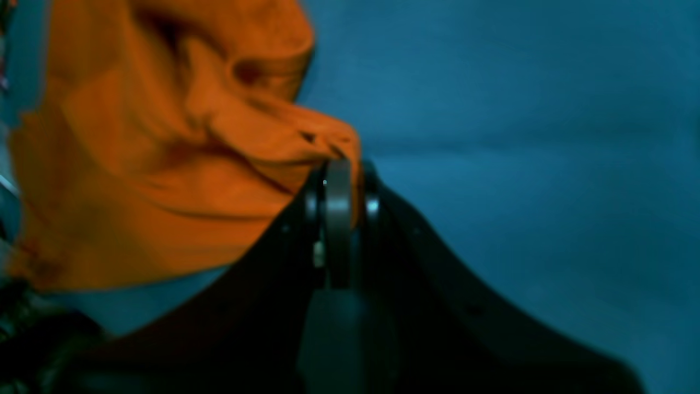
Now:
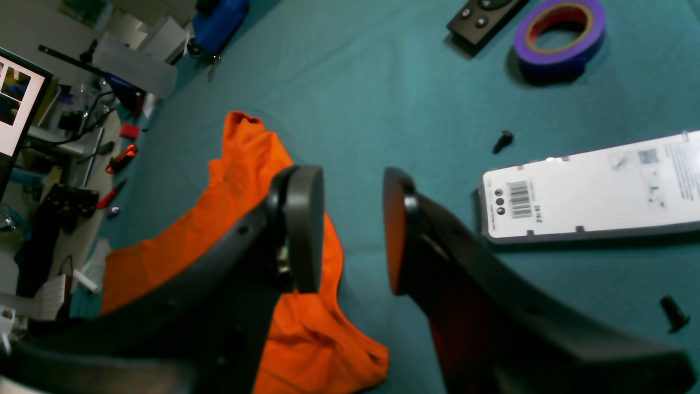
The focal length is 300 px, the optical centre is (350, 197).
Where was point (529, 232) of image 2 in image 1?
out of view
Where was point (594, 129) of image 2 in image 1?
out of view
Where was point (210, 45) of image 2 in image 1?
out of view
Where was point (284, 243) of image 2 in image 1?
on the gripper
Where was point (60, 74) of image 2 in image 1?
out of view
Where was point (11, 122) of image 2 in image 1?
out of view
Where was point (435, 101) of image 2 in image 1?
out of view
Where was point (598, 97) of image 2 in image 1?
out of view
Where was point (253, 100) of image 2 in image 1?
out of view
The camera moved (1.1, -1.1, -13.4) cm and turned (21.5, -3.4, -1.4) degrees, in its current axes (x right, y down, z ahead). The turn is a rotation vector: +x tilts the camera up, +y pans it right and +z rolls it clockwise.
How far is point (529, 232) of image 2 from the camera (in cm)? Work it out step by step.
In image 1: out of view, so can't triangulate
Depth ≈ 18.0 cm
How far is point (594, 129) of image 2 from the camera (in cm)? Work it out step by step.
In image 1: out of view, so can't triangulate
Depth ≈ 18.8 cm
